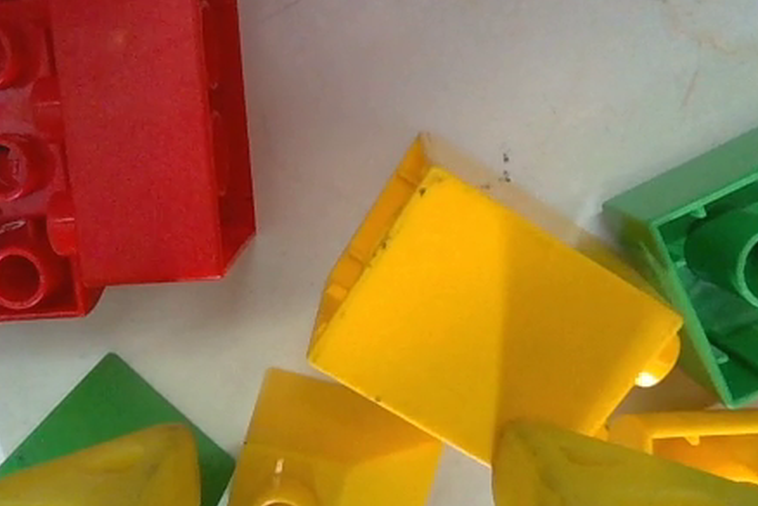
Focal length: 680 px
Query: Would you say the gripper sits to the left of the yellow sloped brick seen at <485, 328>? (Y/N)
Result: Y
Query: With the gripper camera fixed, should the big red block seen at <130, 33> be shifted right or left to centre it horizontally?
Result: Right
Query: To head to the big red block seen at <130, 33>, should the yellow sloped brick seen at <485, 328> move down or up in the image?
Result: Up
